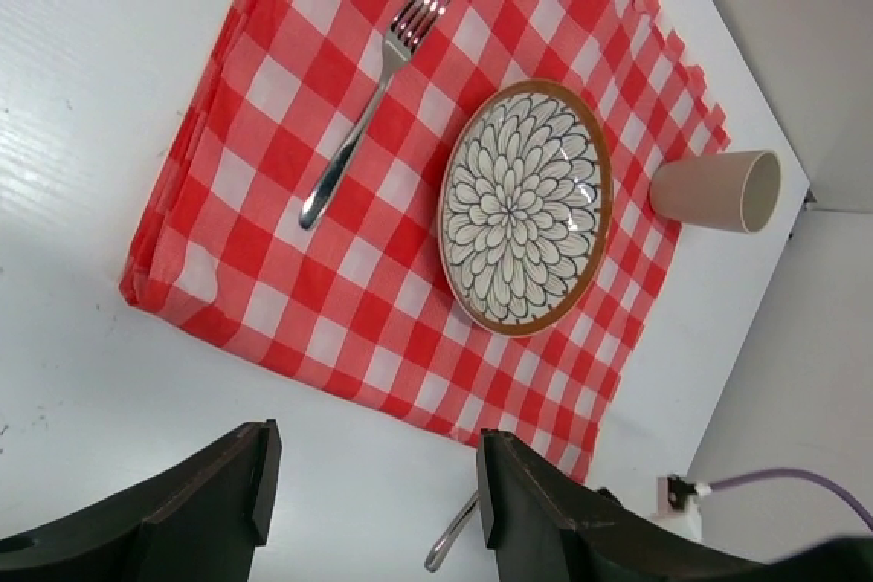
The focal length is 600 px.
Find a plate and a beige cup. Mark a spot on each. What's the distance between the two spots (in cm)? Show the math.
Plate: pixel (525, 199), depth ≈ 52.2 cm
Beige cup: pixel (728, 190), depth ≈ 56.1 cm
Offset across the image ≈ 20.2 cm
Depth offset = 56.1 - 52.2 = 3.9 cm
Total distance = √(offset across the image² + depth offset²) = √(20.2² + 3.9²) = 20.6 cm
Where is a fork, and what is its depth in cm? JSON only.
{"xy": [400, 46], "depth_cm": 41.8}
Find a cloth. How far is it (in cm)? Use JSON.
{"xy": [342, 306], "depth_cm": 44.5}
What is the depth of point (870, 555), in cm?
3.4
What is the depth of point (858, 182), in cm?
80.7
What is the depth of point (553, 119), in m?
0.50
